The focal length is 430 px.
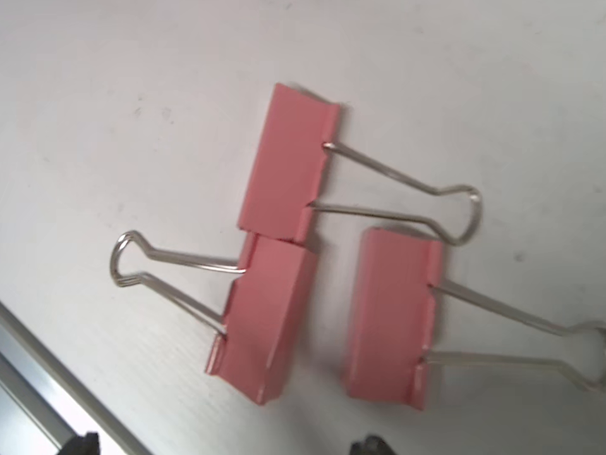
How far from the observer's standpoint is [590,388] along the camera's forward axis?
15.5 centimetres

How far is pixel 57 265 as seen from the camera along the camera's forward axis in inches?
6.61

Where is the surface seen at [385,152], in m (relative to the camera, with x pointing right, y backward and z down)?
(0.029, -0.167, -0.026)

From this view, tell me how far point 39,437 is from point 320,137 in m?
0.158

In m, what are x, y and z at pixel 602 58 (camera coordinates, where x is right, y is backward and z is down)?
(0.100, -0.167, -0.054)

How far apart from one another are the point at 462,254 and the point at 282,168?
0.068m

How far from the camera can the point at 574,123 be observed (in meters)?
0.165

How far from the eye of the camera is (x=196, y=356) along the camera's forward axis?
0.161 metres

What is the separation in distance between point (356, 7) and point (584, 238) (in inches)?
4.34

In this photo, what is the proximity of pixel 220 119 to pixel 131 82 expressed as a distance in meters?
0.045

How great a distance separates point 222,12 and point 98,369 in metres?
0.149

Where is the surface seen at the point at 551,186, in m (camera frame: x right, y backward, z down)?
(0.081, -0.163, -0.013)

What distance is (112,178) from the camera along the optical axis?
0.561 feet

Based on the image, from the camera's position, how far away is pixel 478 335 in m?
0.158

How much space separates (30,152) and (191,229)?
0.086 metres

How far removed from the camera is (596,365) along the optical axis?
15.6 cm

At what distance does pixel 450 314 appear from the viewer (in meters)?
0.159

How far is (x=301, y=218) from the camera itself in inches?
6.15
